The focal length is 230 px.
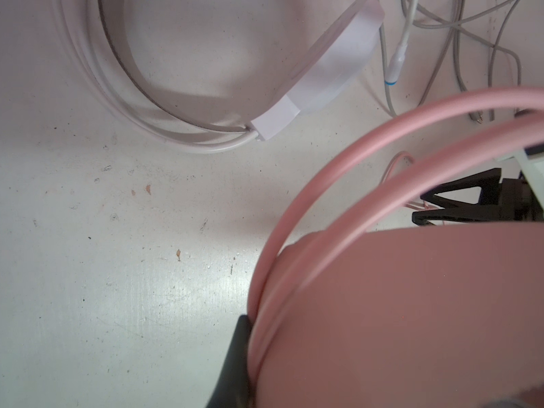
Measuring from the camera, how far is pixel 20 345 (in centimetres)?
16.8

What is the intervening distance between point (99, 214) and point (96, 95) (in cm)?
9.0

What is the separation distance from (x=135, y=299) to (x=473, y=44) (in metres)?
0.548

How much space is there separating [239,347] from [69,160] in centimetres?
19.1

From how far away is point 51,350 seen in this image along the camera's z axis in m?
0.177

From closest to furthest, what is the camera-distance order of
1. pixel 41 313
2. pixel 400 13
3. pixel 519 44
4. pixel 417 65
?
1. pixel 41 313
2. pixel 400 13
3. pixel 417 65
4. pixel 519 44

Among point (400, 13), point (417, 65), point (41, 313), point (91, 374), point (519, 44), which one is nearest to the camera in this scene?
point (41, 313)

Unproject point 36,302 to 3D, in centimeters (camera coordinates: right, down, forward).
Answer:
(-18.9, 7.4, 16.9)

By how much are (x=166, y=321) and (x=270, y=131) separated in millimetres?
194

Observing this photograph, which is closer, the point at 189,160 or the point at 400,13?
the point at 189,160

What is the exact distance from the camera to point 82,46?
161 millimetres

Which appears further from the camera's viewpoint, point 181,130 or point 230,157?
point 230,157

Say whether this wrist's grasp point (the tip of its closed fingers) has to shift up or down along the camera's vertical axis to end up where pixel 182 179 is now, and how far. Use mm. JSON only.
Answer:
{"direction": "up", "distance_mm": 71}

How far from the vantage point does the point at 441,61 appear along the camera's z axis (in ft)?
1.100

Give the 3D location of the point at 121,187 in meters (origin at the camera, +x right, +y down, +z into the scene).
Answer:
(-0.129, -0.013, 0.185)

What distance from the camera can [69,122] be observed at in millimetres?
164

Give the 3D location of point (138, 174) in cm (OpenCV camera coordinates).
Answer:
(-11.7, -2.4, 18.9)

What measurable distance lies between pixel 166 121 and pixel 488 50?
493 millimetres

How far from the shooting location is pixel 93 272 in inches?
7.22

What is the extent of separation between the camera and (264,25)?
221mm

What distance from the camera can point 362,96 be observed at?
0.286 m

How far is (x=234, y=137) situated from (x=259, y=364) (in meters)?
0.191

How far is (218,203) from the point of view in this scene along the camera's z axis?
8.82 inches

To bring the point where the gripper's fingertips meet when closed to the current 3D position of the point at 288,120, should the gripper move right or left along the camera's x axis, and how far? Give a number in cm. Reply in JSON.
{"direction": "right", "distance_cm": 2.1}

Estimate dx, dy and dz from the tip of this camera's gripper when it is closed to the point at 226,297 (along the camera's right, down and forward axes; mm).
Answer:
(-40, 43, 146)

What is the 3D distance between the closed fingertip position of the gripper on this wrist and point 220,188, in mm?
150

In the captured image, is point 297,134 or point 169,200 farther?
point 297,134
